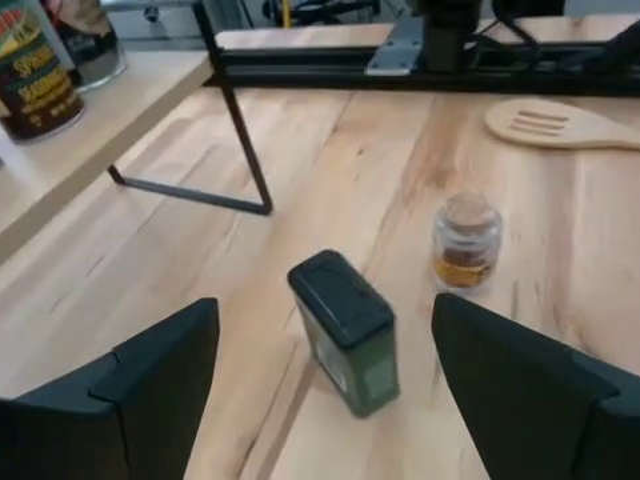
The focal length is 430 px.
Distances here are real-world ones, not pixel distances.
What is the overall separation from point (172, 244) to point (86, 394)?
0.336 meters

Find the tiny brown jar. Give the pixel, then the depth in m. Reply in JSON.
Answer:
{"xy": [466, 240], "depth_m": 0.264}

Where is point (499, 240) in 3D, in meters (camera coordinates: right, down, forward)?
(0.110, 0.000, 0.274)

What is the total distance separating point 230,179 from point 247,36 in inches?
14.60

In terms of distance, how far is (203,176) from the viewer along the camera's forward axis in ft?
1.463

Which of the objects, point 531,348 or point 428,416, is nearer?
point 531,348

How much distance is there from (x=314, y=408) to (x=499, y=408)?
195 millimetres

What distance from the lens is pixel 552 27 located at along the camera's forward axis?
53.1 centimetres

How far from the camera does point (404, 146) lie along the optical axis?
0.423 meters

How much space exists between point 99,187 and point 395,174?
323 mm

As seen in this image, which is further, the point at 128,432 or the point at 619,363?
the point at 619,363

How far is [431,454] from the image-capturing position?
0.231 meters

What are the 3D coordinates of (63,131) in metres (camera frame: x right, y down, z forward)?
(-0.150, -0.064, 0.242)

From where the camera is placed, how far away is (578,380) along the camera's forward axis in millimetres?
65

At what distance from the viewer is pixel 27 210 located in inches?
7.58

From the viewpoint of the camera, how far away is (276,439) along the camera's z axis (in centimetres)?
24.8

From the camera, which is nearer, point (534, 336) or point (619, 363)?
point (534, 336)

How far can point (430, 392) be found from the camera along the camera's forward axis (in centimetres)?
25.4
